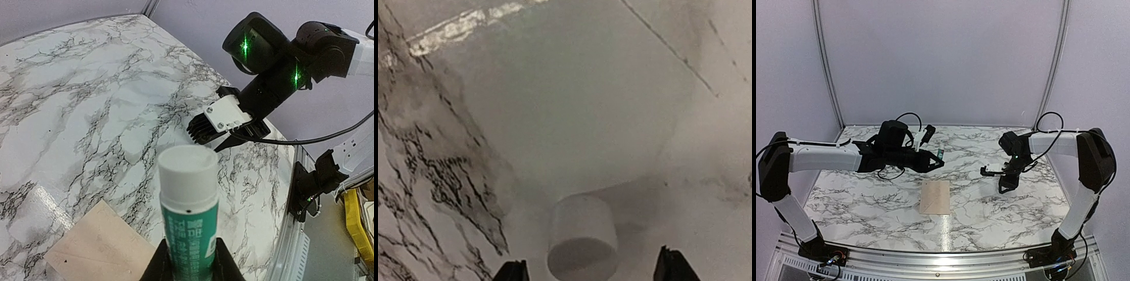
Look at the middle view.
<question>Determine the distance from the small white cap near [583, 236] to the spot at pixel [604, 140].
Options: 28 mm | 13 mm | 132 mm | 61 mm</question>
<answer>28 mm</answer>
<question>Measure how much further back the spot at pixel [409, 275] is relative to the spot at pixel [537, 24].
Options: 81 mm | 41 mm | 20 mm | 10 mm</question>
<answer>41 mm</answer>
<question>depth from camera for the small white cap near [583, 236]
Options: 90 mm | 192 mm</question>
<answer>90 mm</answer>
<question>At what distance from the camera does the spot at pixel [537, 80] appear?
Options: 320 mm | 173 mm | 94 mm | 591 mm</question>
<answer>94 mm</answer>
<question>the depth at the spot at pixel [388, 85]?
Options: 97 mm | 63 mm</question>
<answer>97 mm</answer>
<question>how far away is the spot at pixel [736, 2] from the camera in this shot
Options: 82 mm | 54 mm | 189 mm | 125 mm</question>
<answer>82 mm</answer>
